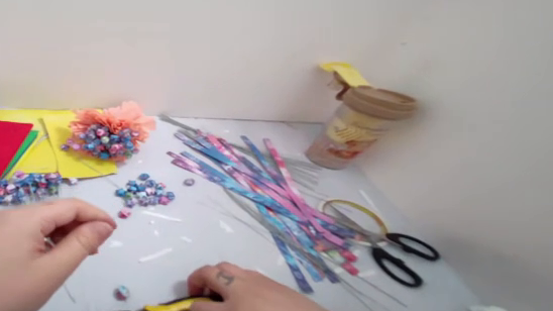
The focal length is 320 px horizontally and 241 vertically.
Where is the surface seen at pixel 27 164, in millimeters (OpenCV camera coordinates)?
(-322, 29, 355)

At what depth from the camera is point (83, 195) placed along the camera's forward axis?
370mm

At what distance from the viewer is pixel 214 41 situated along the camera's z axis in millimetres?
974

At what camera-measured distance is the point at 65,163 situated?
1.285 ft

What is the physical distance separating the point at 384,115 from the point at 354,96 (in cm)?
5.2

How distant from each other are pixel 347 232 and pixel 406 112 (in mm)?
237

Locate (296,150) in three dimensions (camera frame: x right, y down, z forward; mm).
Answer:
(29, -14, 653)

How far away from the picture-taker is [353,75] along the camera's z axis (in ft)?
1.961

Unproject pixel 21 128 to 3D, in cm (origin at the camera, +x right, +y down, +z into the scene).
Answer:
(-38.1, -4.5, 39.6)

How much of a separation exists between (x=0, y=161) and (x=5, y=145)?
0.043 metres

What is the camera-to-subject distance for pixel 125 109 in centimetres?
47.8

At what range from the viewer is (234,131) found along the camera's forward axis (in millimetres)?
638

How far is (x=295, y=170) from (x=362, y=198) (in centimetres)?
10.0

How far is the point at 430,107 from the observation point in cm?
66.4

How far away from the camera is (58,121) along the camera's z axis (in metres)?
0.456

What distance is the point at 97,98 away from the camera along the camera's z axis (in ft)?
1.898

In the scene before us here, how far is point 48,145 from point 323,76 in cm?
49.6
